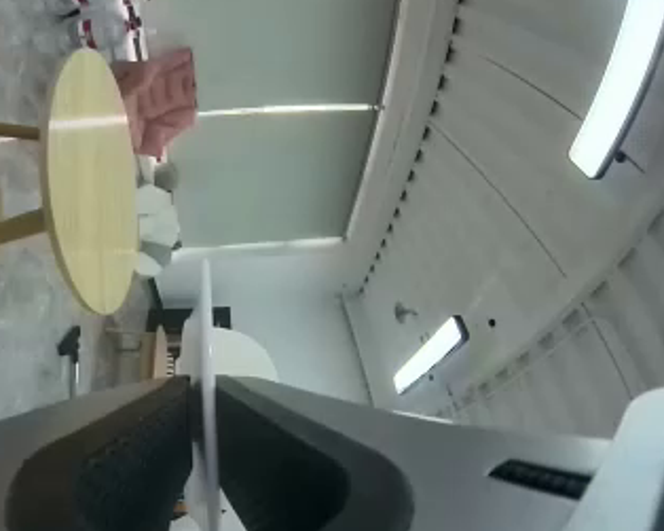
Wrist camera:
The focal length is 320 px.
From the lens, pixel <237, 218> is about 3.2 m away.
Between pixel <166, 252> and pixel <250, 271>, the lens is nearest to pixel <166, 252>.
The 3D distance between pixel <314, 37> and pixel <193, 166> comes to 1.5 m.
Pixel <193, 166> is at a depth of 2.6 m.
